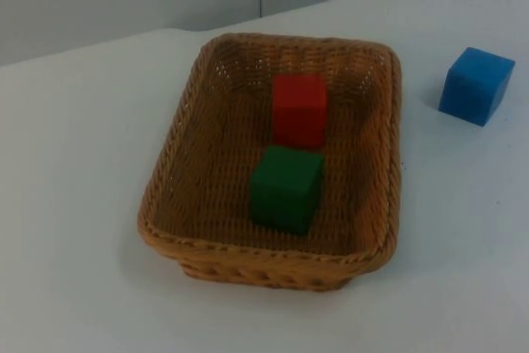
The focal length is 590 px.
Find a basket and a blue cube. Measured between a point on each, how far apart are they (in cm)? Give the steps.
Basket: pixel (194, 209), depth: about 52.1 cm
Blue cube: pixel (478, 77), depth: about 56.5 cm
Difference across the image: about 29.6 cm
Depth difference = 56.5 - 52.1 = 4.4 cm
Total distance = sqrt(difference across the image^2 + depth difference^2) = sqrt(29.6^2 + 4.4^2) = 29.9 cm
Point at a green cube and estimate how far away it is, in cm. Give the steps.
Position in the image: (286, 180)
Edges: (278, 229), (292, 149)
Span in pixels = sqrt((292 - 278)^2 + (229 - 149)^2) = 81 px
Physical span: about 6.8 cm
Distance = focal length * physical span / span in pixels = 590 * 6.8 / 81 = 49.5 cm
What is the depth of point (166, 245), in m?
0.43
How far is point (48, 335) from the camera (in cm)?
46.0
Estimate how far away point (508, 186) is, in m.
0.54
